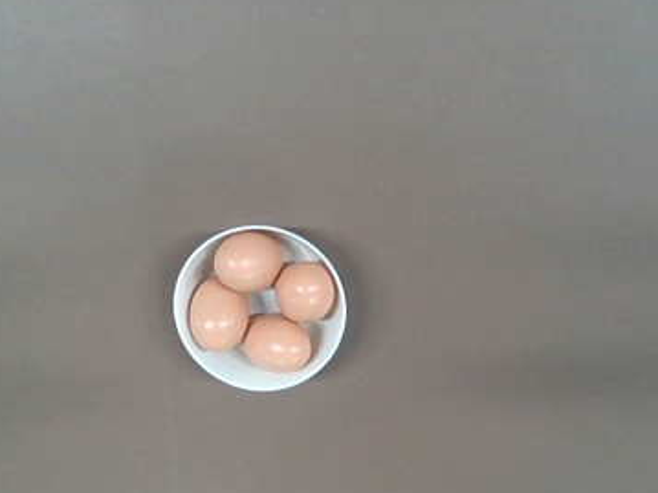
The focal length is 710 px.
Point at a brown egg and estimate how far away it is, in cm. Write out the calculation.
Pixel: (217, 306)
Opposite edges: (202, 348), (230, 290)
Size in pixels = √((230 - 202)² + (348 - 290)²) = 64 px
Physical size ≈ 4.5 cm
Distance from the camera = focal length · physical size / size in pixels = 710 · 4.5 / 64 = 49.9 cm
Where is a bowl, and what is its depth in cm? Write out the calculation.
Pixel: (230, 369)
Opposite edges: (175, 308), (345, 308)
Size in pixels = 345 - 175 = 170 px
Physical size ≈ 12.0 cm
Distance from the camera = focal length · physical size / size in pixels = 710 · 12.0 / 170 = 50.1 cm
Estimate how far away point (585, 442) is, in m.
0.554
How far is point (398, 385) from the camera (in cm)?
55.0
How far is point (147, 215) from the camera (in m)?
0.520
